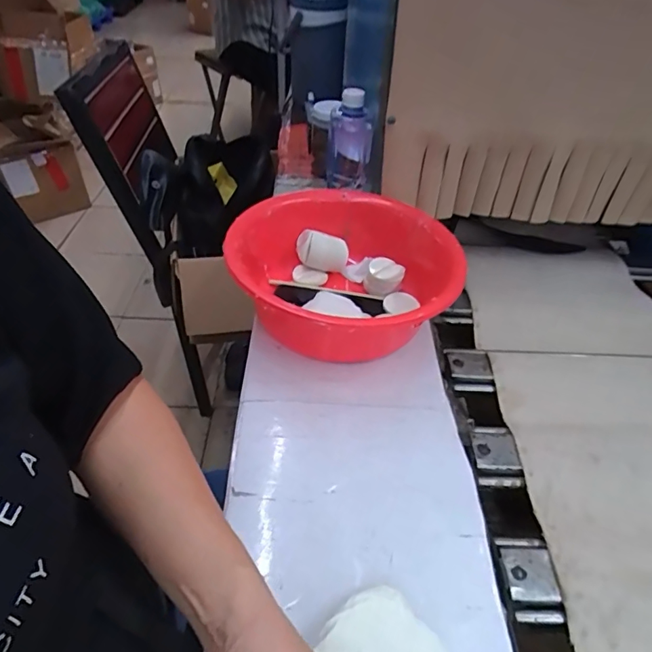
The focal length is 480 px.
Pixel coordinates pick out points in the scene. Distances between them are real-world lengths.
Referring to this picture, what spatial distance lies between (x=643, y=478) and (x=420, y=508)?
27.1cm

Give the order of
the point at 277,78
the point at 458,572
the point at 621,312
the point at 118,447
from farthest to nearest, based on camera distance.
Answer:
the point at 277,78
the point at 621,312
the point at 458,572
the point at 118,447

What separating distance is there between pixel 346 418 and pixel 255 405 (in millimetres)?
100

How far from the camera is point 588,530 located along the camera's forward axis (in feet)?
1.596

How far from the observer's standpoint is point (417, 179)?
73.1 centimetres

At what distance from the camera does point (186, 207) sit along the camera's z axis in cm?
108.2

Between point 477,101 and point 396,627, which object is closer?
point 396,627

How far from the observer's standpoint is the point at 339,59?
1.150m

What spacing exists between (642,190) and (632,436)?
33.8cm

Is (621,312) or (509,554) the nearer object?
(509,554)

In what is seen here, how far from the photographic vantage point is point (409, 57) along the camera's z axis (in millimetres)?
745

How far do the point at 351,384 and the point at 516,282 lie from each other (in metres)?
0.381

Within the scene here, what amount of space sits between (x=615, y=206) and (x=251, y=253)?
20.40 inches

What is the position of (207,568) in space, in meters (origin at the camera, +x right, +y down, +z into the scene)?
(-0.073, 0.149, 0.296)

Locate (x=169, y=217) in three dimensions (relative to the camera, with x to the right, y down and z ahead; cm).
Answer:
(-35.6, -24.7, 109.4)

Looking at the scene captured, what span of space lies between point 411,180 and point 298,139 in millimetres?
519

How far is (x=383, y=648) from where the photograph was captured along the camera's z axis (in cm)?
35.1

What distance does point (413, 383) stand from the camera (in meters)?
0.565

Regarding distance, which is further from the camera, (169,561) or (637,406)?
(637,406)

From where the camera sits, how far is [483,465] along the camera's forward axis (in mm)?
537

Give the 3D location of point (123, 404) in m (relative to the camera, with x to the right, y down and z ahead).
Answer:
(-0.149, 0.058, 0.355)

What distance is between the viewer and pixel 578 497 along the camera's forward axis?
0.512 meters

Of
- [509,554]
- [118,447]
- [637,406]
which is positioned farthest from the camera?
[637,406]
